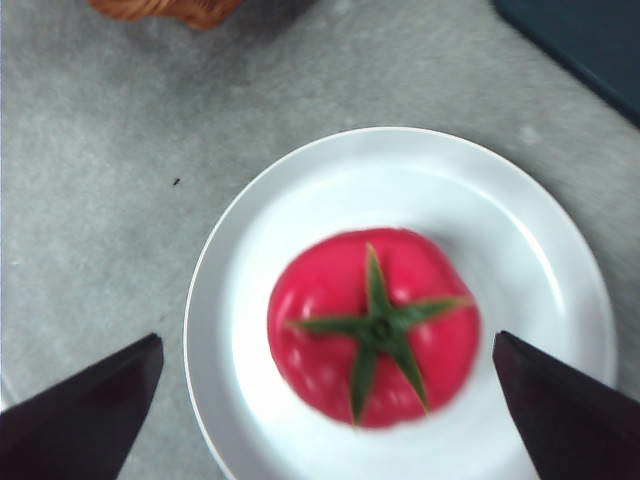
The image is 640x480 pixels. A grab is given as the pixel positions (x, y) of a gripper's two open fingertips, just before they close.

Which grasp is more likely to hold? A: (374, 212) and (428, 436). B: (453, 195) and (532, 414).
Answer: A

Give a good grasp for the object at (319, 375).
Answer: [[368, 209], [376, 448]]

